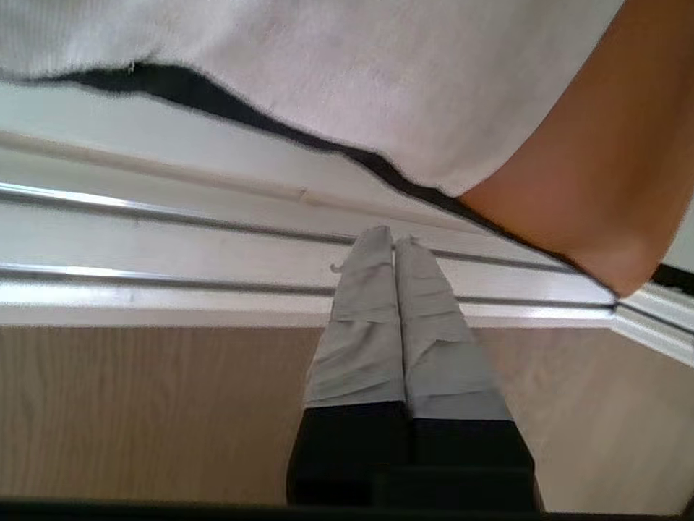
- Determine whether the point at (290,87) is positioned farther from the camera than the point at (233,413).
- no
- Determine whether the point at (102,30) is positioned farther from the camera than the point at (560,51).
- no
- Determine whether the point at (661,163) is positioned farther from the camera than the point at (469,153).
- yes
